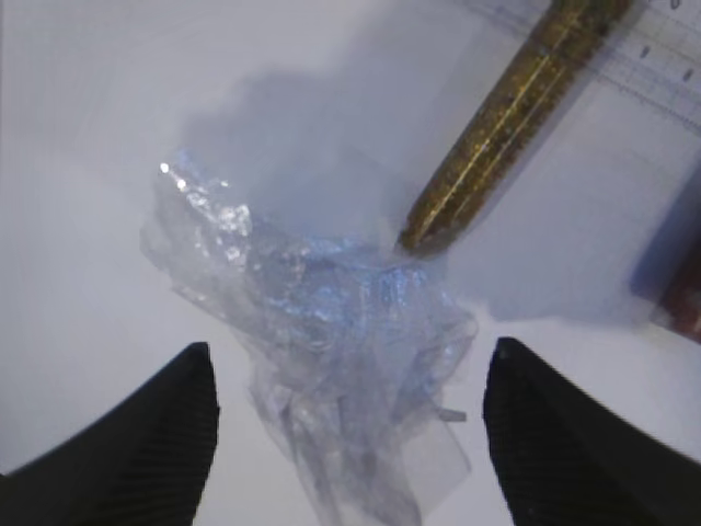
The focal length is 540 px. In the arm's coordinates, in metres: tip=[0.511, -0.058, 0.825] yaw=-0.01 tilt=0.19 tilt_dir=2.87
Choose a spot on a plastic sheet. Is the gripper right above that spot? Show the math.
Plastic sheet: pixel (318, 351)
Where the gripper would land: (367, 289)
Gap right in the picture ≈ -0.015 m
Gap up in the picture ≈ -0.021 m
Picture right, in the arm's axes = (cos(yaw), sin(yaw)) = (cos(-0.01), sin(-0.01)) = (1.000, -0.010)
Picture up, in the arm's axes = (-sin(yaw), cos(yaw)) = (0.010, 1.000)
Move = gap right × picture right + gap up × picture up = -0.015 × (1.000, -0.010) + (-0.021) × (0.010, 1.000) = (-0.015, -0.021) m
Goal = tip + move = (0.511, -0.058) + (-0.015, -0.021) = (0.496, -0.079) m
Length of the move = √((-0.015)² + (-0.021)²) = 0.026 m
Lined up (within 0.02 m)? 0.026 ≥ 0.02, so no
